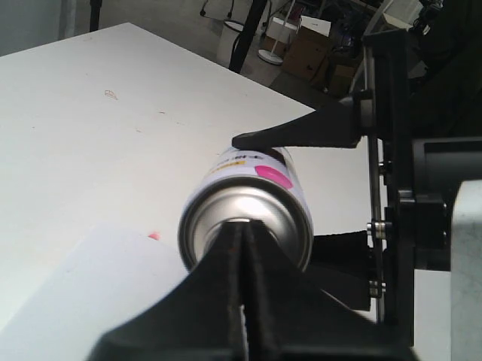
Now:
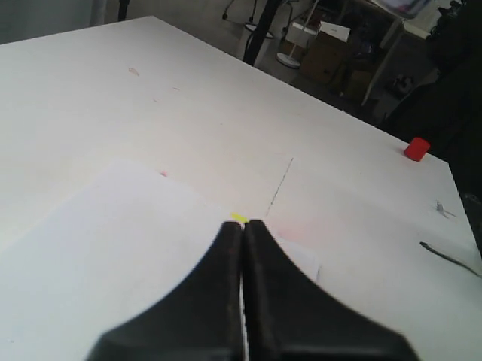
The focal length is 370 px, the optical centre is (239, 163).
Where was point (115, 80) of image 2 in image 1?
[88, 108]
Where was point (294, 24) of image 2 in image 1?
[274, 19]
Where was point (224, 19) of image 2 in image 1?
[202, 15]
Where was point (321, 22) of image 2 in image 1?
[302, 17]
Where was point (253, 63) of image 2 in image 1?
[240, 70]
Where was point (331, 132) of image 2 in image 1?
[339, 151]
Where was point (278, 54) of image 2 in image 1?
[259, 51]
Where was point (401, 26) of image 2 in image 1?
[382, 19]
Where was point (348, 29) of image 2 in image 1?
[329, 23]
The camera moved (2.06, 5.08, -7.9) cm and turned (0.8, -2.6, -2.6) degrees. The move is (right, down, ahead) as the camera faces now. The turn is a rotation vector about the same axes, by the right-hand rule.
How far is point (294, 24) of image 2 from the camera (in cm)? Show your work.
In image 1: (274, 19)
Lens distortion: small
With the camera's turn undone = (274, 19) rotated by (-0.8, 2.6, 2.6) degrees = (297, 26)
Shift in x = 297 - 294 = 3 px, too small to triangulate
Estimated depth ≈ 354.8 cm
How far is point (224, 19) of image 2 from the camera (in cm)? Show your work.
In image 1: (202, 15)
Lens distortion: small
With the camera's turn undone = (202, 15) rotated by (-0.8, 2.6, 2.6) degrees = (226, 20)
Shift in x = 226 - 224 = 2 px, too small to triangulate
Estimated depth ≈ 386.0 cm
